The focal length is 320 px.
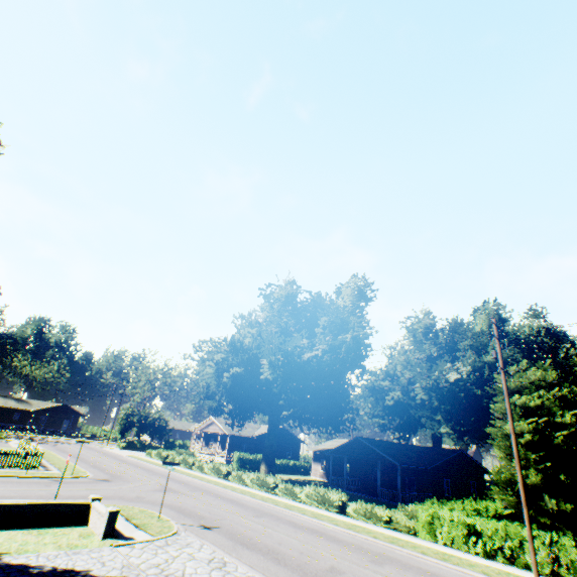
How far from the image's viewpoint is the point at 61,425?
75308 millimetres

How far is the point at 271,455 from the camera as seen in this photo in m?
35.8

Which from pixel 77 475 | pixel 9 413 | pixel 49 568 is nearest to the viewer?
pixel 49 568

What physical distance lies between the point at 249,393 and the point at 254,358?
4287mm

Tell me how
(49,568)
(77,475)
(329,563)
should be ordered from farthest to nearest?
1. (77,475)
2. (329,563)
3. (49,568)

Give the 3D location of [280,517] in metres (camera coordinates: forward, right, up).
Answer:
(19.14, -0.46, -14.04)

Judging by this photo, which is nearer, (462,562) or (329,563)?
(329,563)

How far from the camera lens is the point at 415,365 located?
142ft

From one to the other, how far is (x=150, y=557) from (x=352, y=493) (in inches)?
1178

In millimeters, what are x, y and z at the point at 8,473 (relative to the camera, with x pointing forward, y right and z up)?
(21084, -18952, -12685)

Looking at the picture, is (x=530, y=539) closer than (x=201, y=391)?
Yes

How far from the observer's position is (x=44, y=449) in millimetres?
38041

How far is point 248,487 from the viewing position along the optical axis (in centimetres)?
2873

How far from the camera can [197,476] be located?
31.5 m

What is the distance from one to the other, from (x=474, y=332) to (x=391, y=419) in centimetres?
1880

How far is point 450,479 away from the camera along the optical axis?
3486cm

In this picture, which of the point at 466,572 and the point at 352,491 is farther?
the point at 352,491

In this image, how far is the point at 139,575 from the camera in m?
9.36

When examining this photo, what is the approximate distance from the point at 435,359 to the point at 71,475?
162 ft

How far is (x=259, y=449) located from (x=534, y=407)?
3774 cm

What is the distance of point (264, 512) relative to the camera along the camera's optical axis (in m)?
19.9

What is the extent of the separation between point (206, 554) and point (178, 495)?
463 inches

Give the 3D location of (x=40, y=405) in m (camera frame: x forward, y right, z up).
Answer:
(75.40, -59.45, -28.52)
